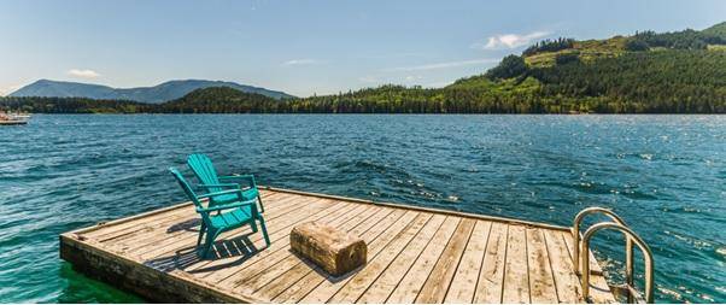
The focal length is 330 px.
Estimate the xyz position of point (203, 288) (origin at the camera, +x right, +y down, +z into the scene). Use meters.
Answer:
(-1.99, 1.70, 4.14)

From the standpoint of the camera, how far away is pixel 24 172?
17531 millimetres

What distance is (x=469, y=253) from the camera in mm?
5117

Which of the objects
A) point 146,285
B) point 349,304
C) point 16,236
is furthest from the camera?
point 16,236

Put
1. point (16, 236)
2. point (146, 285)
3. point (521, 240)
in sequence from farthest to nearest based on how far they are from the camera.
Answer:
point (16, 236) > point (521, 240) > point (146, 285)

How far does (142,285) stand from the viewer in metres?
4.78

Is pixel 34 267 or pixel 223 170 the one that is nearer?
pixel 34 267

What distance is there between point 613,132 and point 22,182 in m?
61.4

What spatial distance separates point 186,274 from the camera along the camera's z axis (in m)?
4.43

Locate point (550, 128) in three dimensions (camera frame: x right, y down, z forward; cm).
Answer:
(3078, -396, 5456)

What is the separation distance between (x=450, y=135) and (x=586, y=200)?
30.9 meters

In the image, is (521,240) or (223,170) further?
(223,170)

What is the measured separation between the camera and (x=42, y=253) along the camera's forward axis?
7.26 metres

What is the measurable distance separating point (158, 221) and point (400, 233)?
15.6 feet

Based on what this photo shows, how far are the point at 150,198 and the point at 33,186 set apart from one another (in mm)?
6237

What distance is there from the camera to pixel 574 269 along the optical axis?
455 centimetres

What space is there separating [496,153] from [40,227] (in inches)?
1010

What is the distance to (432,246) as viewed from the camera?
5.41 metres

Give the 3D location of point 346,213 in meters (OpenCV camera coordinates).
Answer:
(-0.35, 1.34, 7.25)

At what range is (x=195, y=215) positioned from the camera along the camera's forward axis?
701 centimetres

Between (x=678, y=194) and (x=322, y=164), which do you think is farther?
(x=322, y=164)

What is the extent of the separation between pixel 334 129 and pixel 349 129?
2.55 meters

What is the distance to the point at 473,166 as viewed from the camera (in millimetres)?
19828
